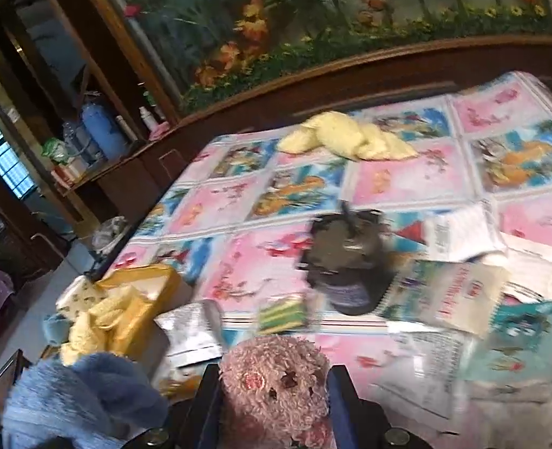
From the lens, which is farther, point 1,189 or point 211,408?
point 1,189

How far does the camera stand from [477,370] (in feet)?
0.463

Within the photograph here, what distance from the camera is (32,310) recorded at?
8.719 feet

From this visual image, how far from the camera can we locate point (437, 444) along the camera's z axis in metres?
0.146

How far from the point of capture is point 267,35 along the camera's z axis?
1202 mm

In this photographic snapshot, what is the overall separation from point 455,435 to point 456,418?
0.011 metres

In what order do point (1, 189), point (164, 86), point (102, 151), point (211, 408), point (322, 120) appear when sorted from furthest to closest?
point (1, 189), point (102, 151), point (164, 86), point (322, 120), point (211, 408)

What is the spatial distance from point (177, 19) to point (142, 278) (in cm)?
133.7

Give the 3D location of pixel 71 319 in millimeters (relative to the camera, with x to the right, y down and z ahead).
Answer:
(-258, 108, 348)

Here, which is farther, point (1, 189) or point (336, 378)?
point (1, 189)

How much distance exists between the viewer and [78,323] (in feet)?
1.083

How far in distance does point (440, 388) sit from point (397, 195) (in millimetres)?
226

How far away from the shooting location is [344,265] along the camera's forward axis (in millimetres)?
219

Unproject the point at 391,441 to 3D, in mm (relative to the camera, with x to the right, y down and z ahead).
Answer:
(29, 52, 65)

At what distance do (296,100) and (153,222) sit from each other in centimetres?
93.6

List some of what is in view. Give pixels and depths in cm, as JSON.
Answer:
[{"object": "fuzzy pink plush toy", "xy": [275, 397], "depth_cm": 10.0}, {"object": "dark cylindrical motor", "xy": [348, 267], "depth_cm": 21.9}, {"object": "crumpled yellow cloth", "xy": [351, 137], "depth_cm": 42.8}, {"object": "pink-and-blue cartoon-print cloth", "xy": [551, 181], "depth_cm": 24.9}]

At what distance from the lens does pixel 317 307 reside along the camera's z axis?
0.891 feet

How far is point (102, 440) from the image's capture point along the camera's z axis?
11.2 cm
